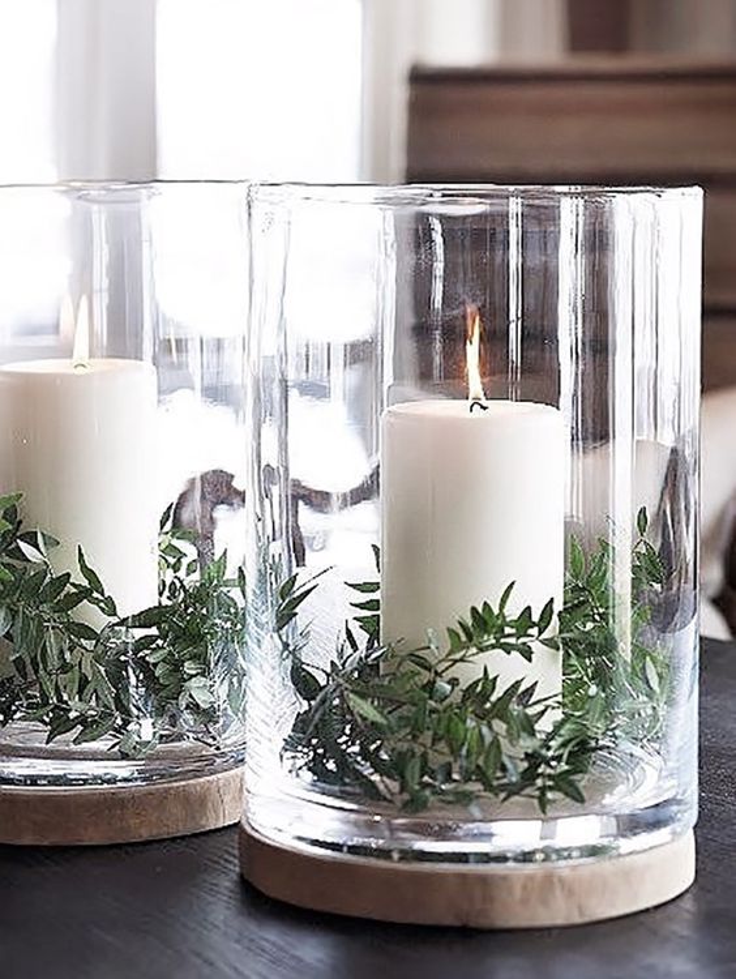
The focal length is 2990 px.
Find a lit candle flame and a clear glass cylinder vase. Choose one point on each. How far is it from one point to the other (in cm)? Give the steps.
Lit candle flame: at (474, 358), depth ~ 119.7 cm
Clear glass cylinder vase: at (475, 521), depth ~ 118.1 cm
Difference across the image ~ 6.5 cm
Depth difference = 119.7 - 118.1 = 1.6 cm
Straight-line distance = sqrt(difference across the image**2 + depth difference**2) = sqrt(6.5**2 + 1.6**2) = 6.7 cm
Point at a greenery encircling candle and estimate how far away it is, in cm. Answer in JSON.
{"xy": [480, 718], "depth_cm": 117.1}
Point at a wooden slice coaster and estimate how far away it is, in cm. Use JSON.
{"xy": [471, 884], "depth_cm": 115.8}
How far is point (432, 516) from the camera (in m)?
1.182
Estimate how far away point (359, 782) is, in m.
1.182
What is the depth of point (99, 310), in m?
1.329
